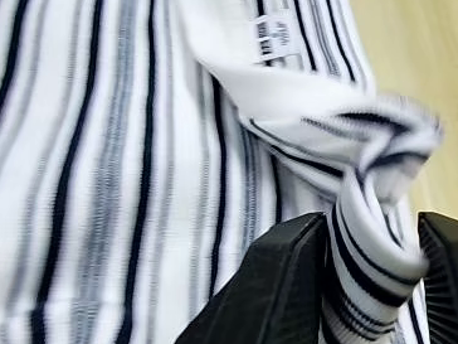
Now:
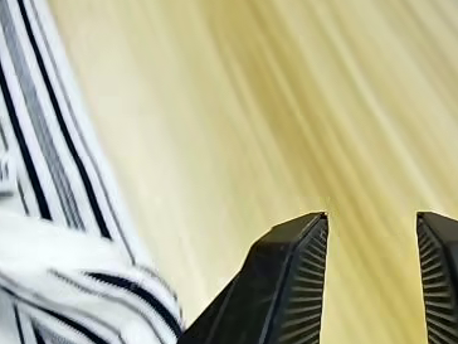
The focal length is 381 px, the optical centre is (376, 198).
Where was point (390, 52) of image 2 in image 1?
out of view
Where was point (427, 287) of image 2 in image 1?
on the gripper
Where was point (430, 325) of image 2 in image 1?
on the gripper
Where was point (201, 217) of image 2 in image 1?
[434, 134]
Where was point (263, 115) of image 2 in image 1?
out of view
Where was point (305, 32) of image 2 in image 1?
out of view
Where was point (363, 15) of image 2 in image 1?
out of view
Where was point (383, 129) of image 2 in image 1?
out of view
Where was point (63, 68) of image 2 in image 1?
out of view
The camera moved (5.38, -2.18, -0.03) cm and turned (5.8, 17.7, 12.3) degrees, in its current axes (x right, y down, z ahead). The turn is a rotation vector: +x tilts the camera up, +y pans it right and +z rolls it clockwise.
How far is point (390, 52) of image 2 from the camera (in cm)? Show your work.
In image 1: out of view, so can't triangulate
Estimated depth ≈ 47.8 cm
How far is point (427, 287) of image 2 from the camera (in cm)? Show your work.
In image 1: it moves with the camera, so can't triangulate
Estimated depth ≈ 8.7 cm
